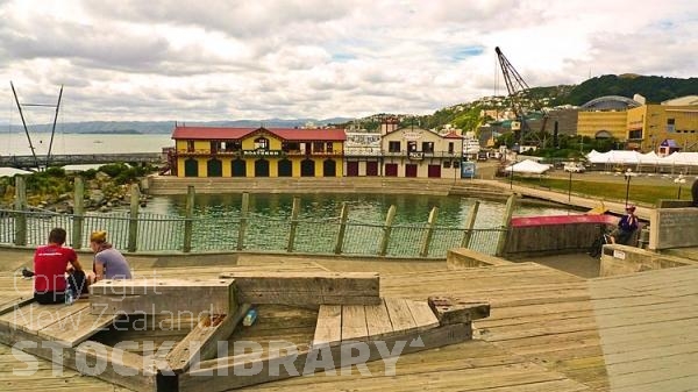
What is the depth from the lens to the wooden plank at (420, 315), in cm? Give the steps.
Edge pixels: (405, 301), (438, 325)
Physical size across the line of sight ≈ 36.7 cm
Size in the image = sqrt((438 - 405)^2 + (325 - 301)^2) = 41 px
Focal length ≈ 520 px
Distance from the camera = focal length * physical size / size in the image = 520 * 36.7 / 41 = 465.5 cm
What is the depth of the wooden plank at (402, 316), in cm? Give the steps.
Edge pixels: (394, 298), (404, 330)
Physical size across the line of sight ≈ 29.2 cm
Size in the image = sqrt((404 - 394)^2 + (330 - 298)^2) = 34 px
Distance from the camera = focal length * physical size / size in the image = 520 * 29.2 / 34 = 446.6 cm
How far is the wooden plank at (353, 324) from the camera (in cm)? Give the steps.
Edge pixels: (354, 305), (354, 338)
Physical size across the line of sight ≈ 28.1 cm
Size in the image = 338 - 305 = 33 px
Distance from the camera = focal length * physical size / size in the image = 520 * 28.1 / 33 = 442.8 cm
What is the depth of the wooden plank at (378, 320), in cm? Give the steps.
Edge pixels: (371, 305), (380, 335)
Physical size across the line of sight ≈ 26.2 cm
Size in the image = sqrt((380 - 371)^2 + (335 - 305)^2) = 31 px
Distance from the camera = focal length * physical size / size in the image = 520 * 26.2 / 31 = 439.5 cm
